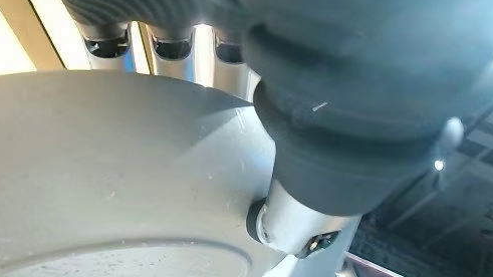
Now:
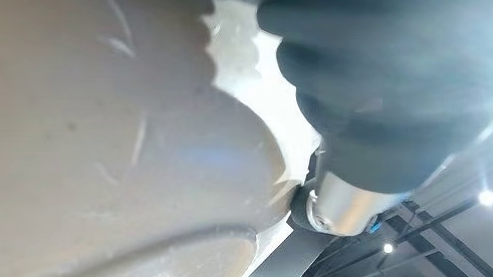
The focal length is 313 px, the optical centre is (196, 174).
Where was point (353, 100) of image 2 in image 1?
moved
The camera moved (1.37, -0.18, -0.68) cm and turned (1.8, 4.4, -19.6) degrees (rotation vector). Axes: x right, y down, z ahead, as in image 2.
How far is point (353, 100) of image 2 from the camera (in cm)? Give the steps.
Same point in image 1: it moved, so can't triangulate
Depth ≈ 6.5 cm
